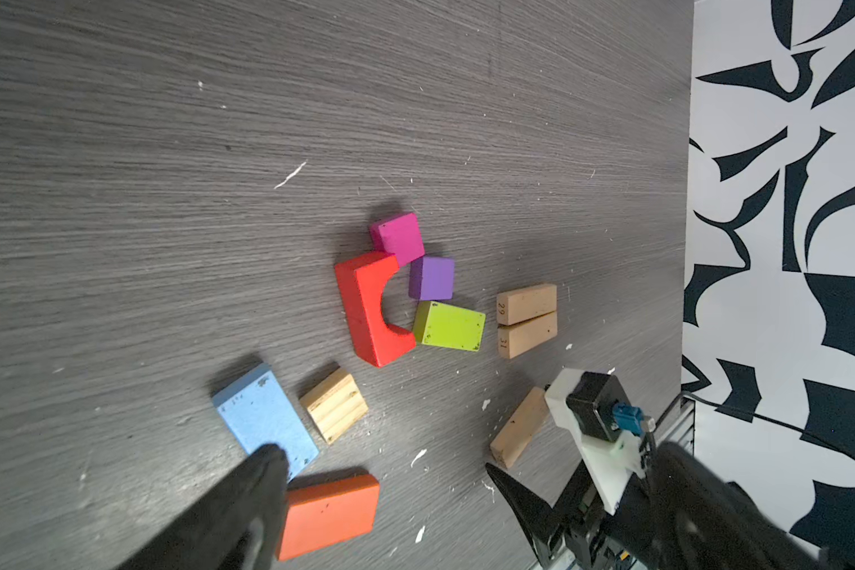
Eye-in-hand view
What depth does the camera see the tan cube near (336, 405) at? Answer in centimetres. 22.9 cm
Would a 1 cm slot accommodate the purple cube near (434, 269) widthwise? nope
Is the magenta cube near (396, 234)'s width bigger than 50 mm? nope
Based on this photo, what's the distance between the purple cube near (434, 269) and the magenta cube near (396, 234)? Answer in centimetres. 4.1 cm
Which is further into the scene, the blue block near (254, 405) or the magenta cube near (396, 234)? the magenta cube
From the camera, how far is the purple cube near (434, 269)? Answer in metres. 0.275 m
